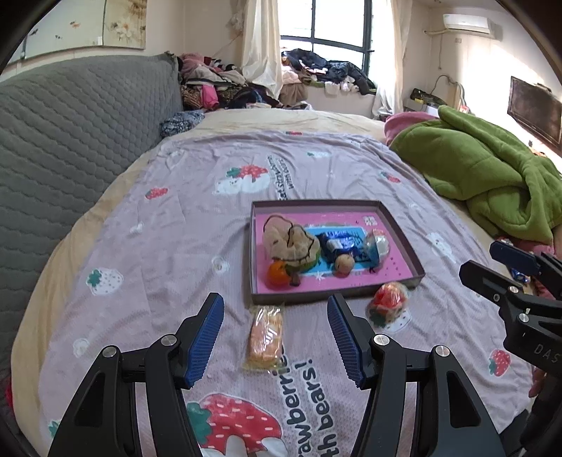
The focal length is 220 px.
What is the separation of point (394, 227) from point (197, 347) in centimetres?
44.8

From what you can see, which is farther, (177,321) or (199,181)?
(199,181)

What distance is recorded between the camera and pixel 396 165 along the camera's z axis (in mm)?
658

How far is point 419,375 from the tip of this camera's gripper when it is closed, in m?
0.092

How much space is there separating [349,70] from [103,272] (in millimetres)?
3162

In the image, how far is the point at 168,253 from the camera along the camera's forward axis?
0.367 meters

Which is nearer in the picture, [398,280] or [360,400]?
[360,400]

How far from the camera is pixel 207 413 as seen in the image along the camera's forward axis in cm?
18.1

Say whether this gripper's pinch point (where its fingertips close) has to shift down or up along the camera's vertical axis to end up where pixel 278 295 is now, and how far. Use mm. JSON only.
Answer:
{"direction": "down", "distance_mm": 41}

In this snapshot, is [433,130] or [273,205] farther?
[433,130]

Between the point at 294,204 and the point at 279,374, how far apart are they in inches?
13.23

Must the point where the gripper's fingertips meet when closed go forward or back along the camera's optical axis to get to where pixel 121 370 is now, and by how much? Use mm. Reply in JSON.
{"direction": "back", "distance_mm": 77}

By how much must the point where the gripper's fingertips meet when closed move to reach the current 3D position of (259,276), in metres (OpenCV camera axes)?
(-0.029, 0.022, 0.216)

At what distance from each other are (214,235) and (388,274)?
33.4cm

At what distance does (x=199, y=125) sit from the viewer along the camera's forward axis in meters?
1.115

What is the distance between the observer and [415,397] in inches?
7.21

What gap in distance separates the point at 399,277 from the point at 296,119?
1.148m

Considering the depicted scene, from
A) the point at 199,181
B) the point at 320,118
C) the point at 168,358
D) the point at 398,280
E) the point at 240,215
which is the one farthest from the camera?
the point at 320,118

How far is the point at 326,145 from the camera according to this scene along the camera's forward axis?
76.0cm

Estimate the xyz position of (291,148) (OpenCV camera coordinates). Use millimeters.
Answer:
(49, -334, 733)

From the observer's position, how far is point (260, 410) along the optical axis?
19.6 cm

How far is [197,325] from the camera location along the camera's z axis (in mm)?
85

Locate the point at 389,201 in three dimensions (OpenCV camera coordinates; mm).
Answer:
(301, -108, 523)

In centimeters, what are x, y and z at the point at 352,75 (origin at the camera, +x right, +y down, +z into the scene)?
(97.4, -215.3, 208.5)

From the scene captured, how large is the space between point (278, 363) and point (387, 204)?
1.524ft

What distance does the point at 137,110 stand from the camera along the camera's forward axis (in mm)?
762

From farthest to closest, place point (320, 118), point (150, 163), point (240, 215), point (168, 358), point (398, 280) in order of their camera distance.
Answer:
point (320, 118)
point (150, 163)
point (240, 215)
point (398, 280)
point (168, 358)
